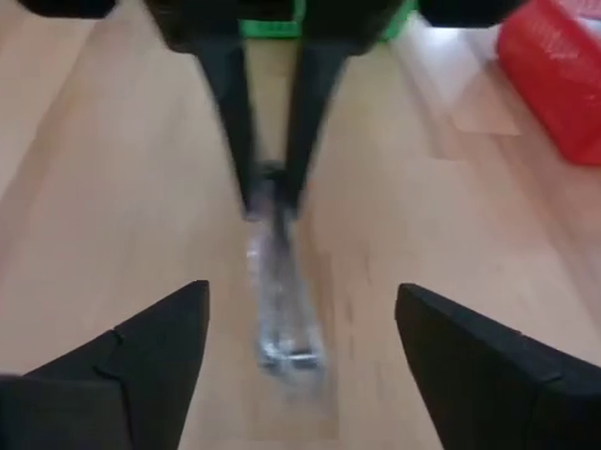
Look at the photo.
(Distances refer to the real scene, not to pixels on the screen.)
distance between pixel column 244, row 114 and pixel column 336, row 394 ... 9.6 cm
camera-to-pixel column 522, row 285 distance ... 17.9 cm
estimated depth of pixel column 336, row 394 ... 13.8 cm
more distant: pixel column 107, row 274 or pixel column 545, row 283 ... Pixel column 545, row 283
farther of pixel column 154, row 156 and pixel column 244, row 114 ... Pixel column 154, row 156
depth at pixel column 28, row 230 ... 16.0 cm
pixel column 28, row 230 distance from pixel column 107, row 274 ... 4.2 cm
